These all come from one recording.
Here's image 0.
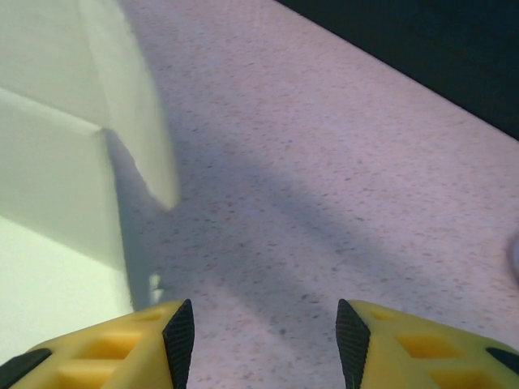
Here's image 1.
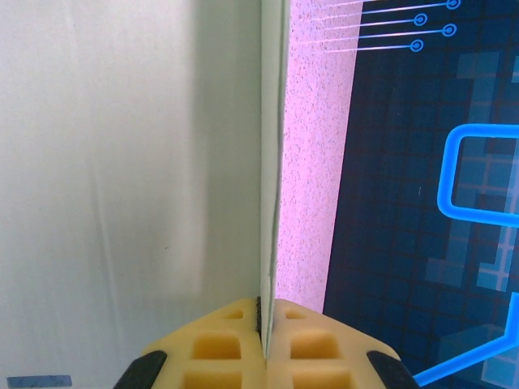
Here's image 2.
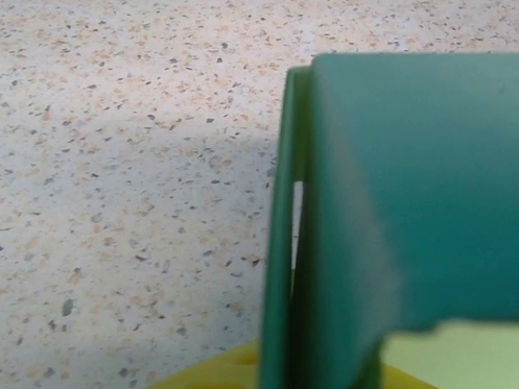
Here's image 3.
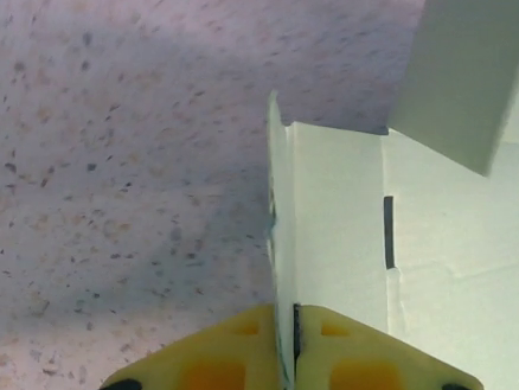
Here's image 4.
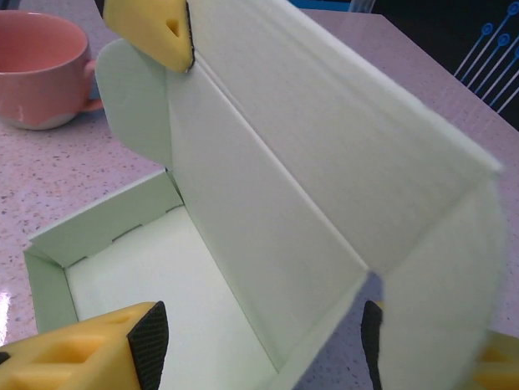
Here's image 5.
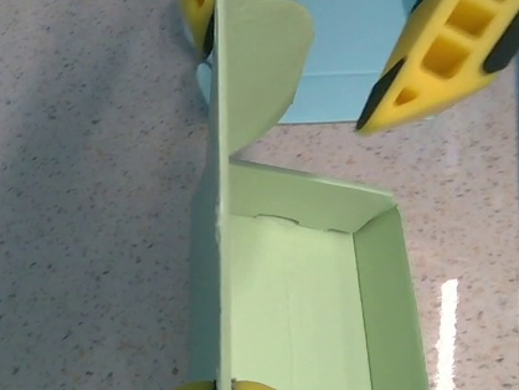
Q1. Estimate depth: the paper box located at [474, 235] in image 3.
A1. 153 millimetres

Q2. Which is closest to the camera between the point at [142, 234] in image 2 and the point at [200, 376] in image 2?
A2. the point at [200, 376] in image 2

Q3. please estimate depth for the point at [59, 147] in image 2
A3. 172 millimetres

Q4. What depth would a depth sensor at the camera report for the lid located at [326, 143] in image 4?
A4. 79 millimetres

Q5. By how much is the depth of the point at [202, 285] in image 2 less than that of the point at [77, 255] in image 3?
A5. 28 millimetres

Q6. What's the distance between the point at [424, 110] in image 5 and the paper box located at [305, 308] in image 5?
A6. 136 millimetres

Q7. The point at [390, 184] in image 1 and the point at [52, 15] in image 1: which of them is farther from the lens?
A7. the point at [390, 184] in image 1

